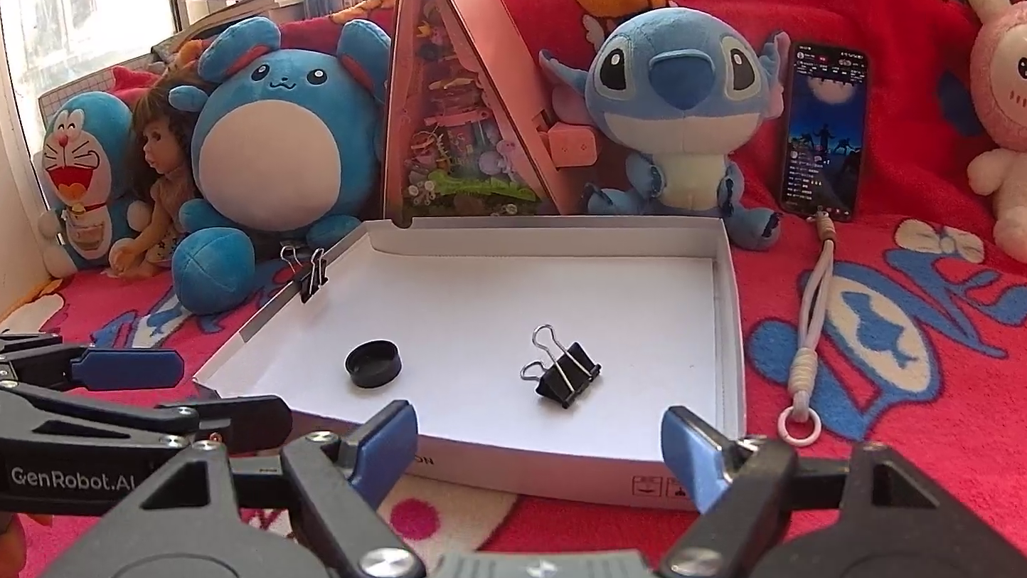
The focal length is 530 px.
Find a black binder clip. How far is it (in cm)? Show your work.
Pixel: (572, 371)
Opposite edges: (539, 395), (572, 343)
Size in pixels = sqrt((572 - 539)**2 + (395 - 343)**2) = 62 px
True size ~ 3.5 cm
Depth = focal length * true size / size in pixels = 530 * 3.5 / 62 = 29.9 cm
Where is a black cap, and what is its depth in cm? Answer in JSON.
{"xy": [374, 364], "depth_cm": 31.4}
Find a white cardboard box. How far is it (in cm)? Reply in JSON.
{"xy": [643, 290], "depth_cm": 36.5}
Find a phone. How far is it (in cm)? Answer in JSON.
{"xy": [825, 117], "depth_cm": 42.8}
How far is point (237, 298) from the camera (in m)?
0.404
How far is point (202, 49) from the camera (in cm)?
49.3
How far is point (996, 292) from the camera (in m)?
0.296
